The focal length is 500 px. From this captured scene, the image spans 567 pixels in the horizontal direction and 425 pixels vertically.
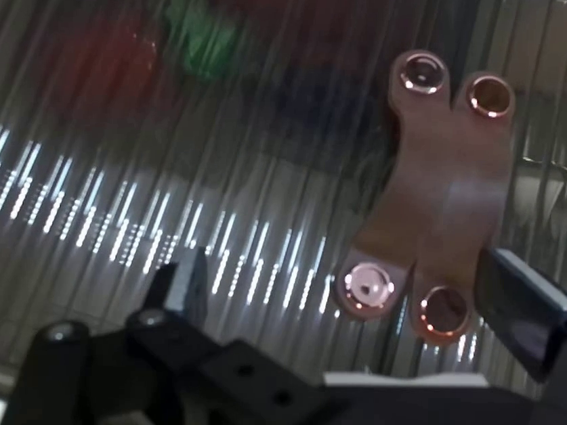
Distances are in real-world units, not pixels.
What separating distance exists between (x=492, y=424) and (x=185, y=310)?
0.070 metres

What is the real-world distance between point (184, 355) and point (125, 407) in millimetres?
24

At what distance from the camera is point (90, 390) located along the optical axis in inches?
3.77

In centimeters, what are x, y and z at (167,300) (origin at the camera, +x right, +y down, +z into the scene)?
(-3.0, 2.2, 12.5)

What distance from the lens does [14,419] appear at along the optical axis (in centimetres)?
8.2

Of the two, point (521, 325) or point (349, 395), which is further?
point (521, 325)

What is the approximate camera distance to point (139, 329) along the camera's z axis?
0.110 metres

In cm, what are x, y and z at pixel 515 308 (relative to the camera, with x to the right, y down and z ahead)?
(6.5, 2.7, 14.5)

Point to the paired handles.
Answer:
[439, 194]

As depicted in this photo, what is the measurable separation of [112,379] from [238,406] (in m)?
0.037

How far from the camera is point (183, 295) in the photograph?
12.6 cm

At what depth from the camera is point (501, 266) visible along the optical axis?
6.00 inches

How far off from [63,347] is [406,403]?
2.70 inches

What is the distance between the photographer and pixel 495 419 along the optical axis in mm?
91

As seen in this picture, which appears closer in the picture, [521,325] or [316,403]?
[316,403]

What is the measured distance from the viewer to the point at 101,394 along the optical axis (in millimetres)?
105

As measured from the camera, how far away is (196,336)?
108 mm
